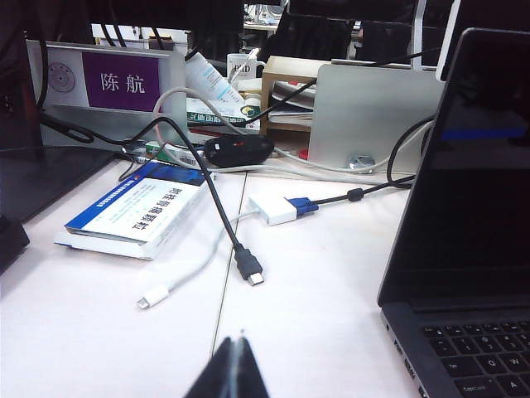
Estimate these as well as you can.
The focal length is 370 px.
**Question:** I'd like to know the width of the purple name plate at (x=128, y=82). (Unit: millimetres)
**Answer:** 77 millimetres or so.

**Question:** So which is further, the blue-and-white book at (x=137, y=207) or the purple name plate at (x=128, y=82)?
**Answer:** That's the purple name plate.

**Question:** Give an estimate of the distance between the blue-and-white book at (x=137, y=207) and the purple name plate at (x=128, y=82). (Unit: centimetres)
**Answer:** Approximately 24.3 centimetres.

